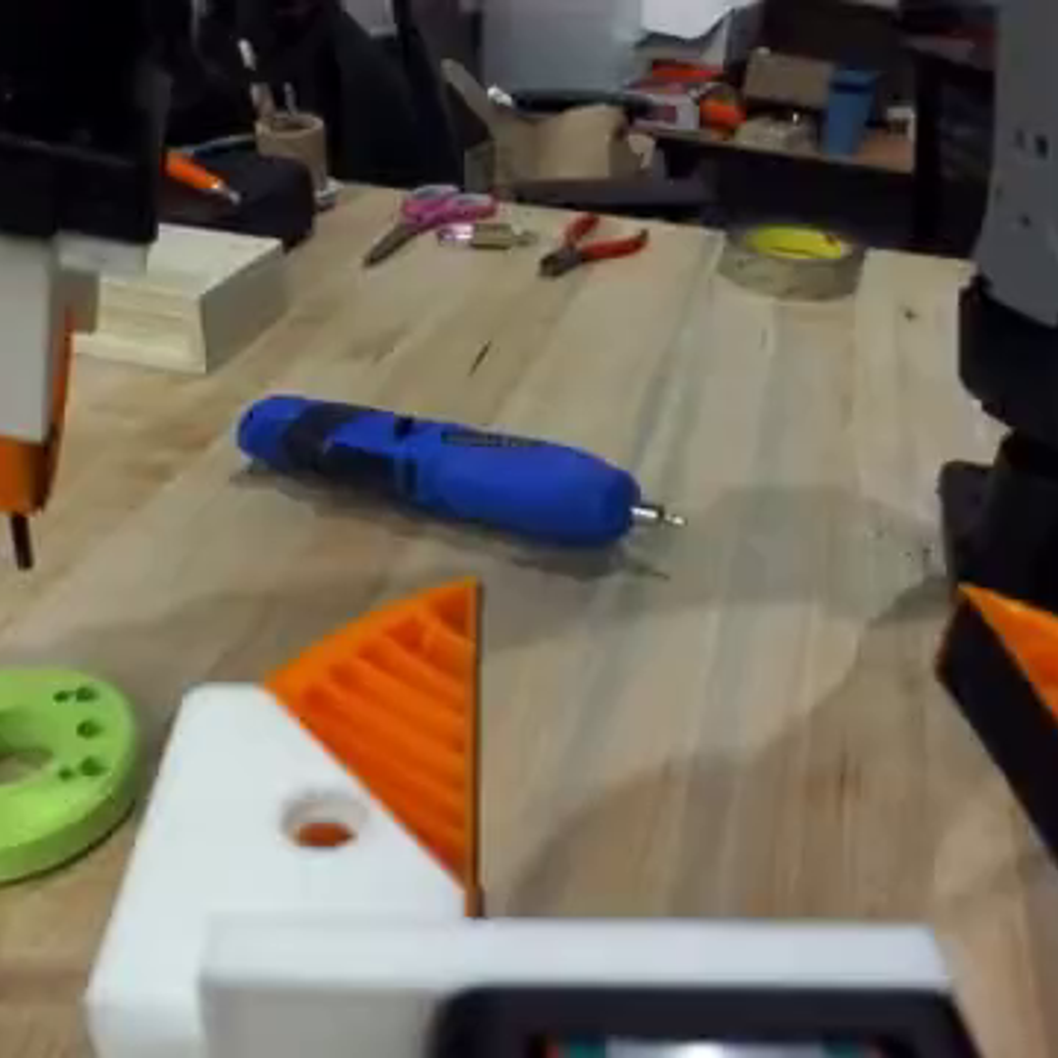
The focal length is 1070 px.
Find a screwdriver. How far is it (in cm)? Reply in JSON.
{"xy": [442, 477], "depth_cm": 50.1}
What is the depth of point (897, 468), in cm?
58.5
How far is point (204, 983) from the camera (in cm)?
11.0
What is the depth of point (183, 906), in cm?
12.0
